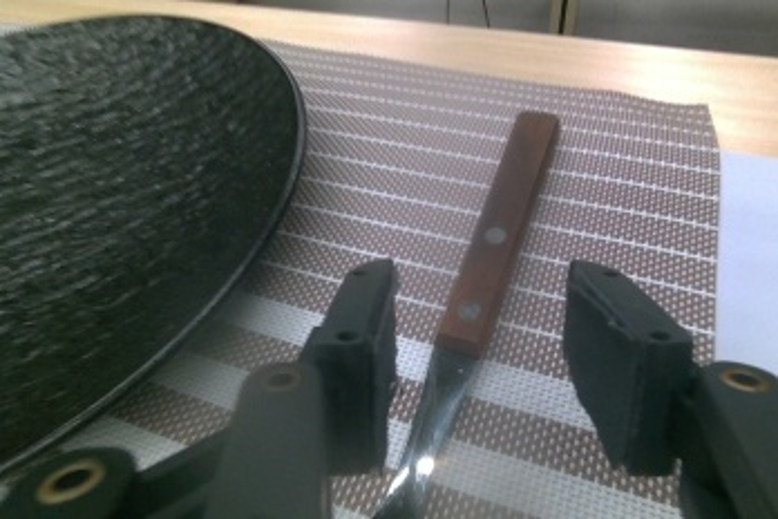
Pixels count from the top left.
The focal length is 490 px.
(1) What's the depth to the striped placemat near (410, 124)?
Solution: 185 mm.
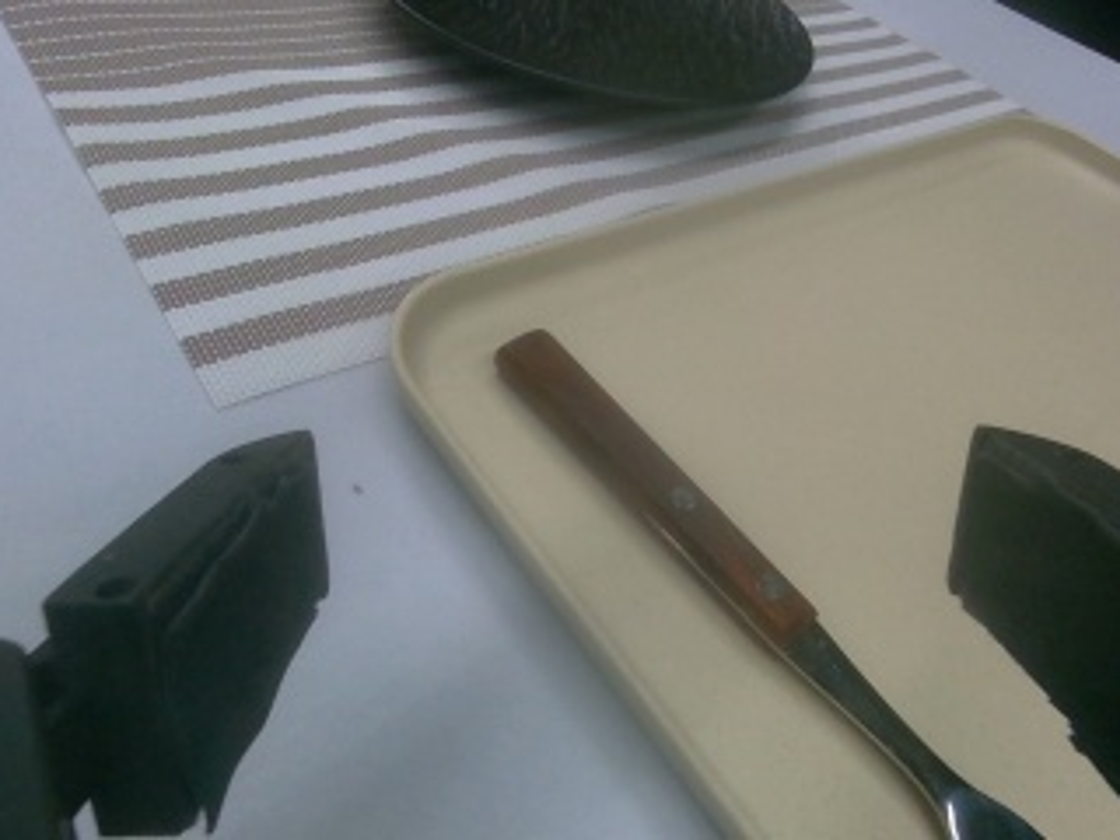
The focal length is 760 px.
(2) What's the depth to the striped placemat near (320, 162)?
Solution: 252 mm.
